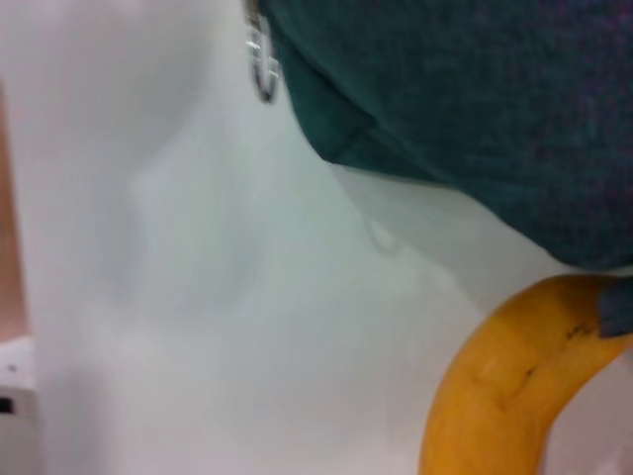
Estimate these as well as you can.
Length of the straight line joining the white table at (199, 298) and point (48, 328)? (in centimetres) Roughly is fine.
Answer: 7 cm
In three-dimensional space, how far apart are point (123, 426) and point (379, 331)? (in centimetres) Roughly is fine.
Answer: 11 cm
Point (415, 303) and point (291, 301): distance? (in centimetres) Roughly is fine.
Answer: 5 cm
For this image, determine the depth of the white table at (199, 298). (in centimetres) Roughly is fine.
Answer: 26 cm
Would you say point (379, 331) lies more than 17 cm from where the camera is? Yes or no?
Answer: Yes
